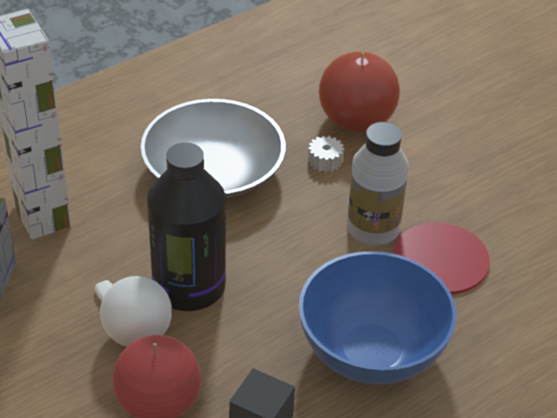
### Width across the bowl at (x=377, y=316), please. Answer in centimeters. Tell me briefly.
Around 12.4 cm, I'd say.

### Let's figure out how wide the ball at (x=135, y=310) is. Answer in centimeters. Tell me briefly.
Something like 5.7 cm.

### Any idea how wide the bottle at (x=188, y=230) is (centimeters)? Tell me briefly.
Probably around 6.2 cm.

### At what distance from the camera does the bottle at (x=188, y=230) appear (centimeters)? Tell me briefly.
It's roughly 100.0 cm from the lens.

